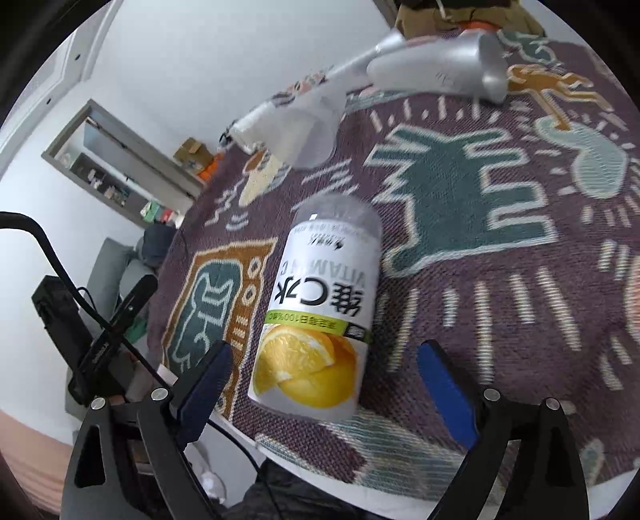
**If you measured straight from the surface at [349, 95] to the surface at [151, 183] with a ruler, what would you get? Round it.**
309 centimetres

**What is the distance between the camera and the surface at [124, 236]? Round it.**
174 centimetres

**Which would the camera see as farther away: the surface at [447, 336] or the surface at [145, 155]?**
the surface at [145, 155]

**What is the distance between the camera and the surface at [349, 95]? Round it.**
34 centimetres

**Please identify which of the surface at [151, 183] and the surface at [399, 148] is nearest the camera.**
the surface at [399, 148]

